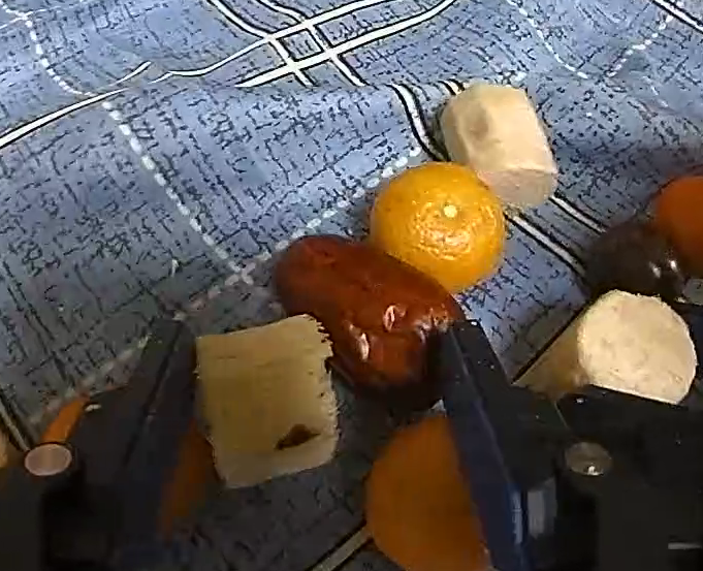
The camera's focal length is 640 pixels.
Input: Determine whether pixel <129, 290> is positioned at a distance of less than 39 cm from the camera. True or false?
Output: True.
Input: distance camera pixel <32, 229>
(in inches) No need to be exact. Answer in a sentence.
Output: The estimated depth of pixel <32, 229> from the camera is 6 in.
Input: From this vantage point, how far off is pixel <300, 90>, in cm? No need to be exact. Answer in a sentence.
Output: The camera sees pixel <300, 90> at a depth of 17 cm.
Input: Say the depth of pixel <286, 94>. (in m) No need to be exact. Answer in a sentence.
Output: The distance from the camera to pixel <286, 94> is 0.17 m.
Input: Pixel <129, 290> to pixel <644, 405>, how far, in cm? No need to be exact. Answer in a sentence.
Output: The distance of pixel <129, 290> from pixel <644, 405> is about 12 cm.
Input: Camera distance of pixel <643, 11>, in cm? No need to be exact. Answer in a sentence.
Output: From the lens, pixel <643, 11> is about 23 cm away.
